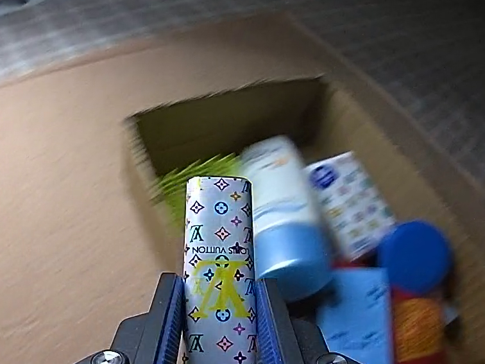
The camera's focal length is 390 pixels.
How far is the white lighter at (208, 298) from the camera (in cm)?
11.1
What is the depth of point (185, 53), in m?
0.40
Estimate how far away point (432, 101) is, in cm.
45.8
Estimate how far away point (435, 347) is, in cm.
18.5
